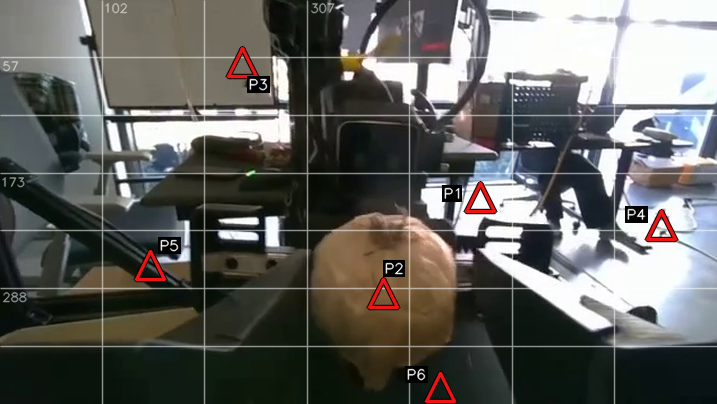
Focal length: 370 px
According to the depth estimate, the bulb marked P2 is 0.09 metres from the camera.
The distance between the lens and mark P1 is 3.49 metres.
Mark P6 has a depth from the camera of 0.38 metres.
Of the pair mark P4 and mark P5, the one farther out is mark P4.
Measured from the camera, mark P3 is 2.67 metres away.
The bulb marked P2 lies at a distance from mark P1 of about 3.58 metres.
